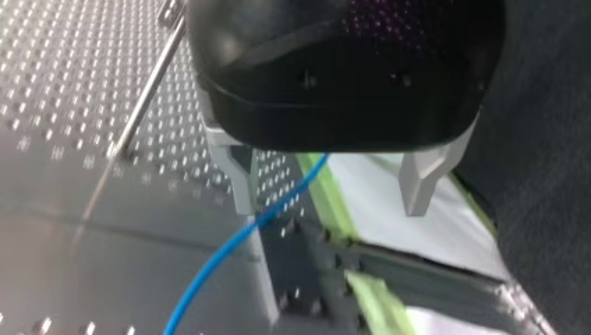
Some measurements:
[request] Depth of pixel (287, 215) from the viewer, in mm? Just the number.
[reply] 390
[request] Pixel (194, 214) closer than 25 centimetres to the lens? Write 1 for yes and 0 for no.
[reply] 0
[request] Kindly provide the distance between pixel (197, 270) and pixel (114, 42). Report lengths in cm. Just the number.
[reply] 28.0
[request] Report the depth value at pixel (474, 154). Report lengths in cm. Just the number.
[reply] 84.0
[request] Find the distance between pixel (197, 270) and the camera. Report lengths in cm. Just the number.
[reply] 28.0
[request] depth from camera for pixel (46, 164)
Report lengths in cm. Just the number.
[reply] 27.1
